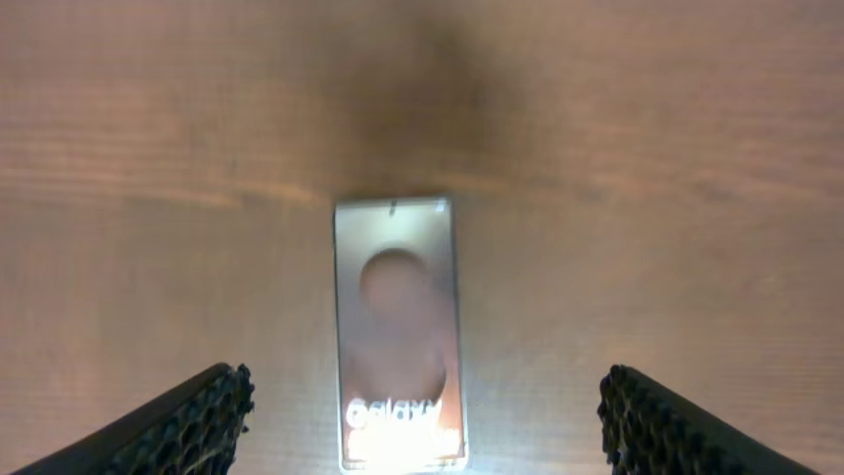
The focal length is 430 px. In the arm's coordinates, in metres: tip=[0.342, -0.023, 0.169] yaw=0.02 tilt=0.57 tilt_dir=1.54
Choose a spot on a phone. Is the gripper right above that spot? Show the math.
Phone: pixel (397, 329)
Spot straight below the gripper: (414, 323)
Gap right in the picture ≈ -0.010 m
Gap up in the picture ≈ -0.004 m
Picture right, in the arm's axes = (cos(yaw), sin(yaw)) = (cos(0.02), sin(0.02)) = (1.000, 0.020)
Picture up, in the arm's axes = (-sin(yaw), cos(yaw)) = (-0.020, 1.000)
Move = gap right × picture right + gap up × picture up = -0.010 × (1.000, 0.020) + (-0.004) × (-0.020, 1.000) = (-0.010, -0.004) m
Target = tip + move = (0.342, -0.023) + (-0.010, -0.004) = (0.332, -0.027) m
Distance to move = √((-0.010)² + (-0.004)²) = 0.011 m
Lined up (within 0.02 m)? 0.011 < 0.02, so yes
